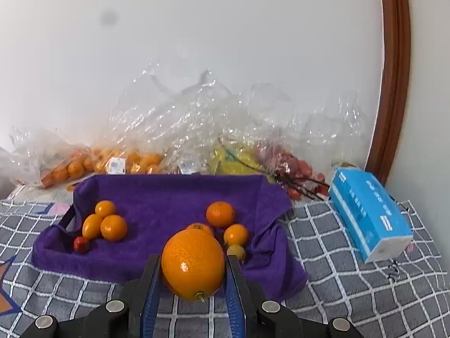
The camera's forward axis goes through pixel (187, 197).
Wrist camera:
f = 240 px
### Hey, could you tell me where the blue tissue pack sits relative to the gripper camera? Give me x, y, z in centimetres, with the axes defined as x right, y down, z forward.
(24.7, 4.0, 24.0)

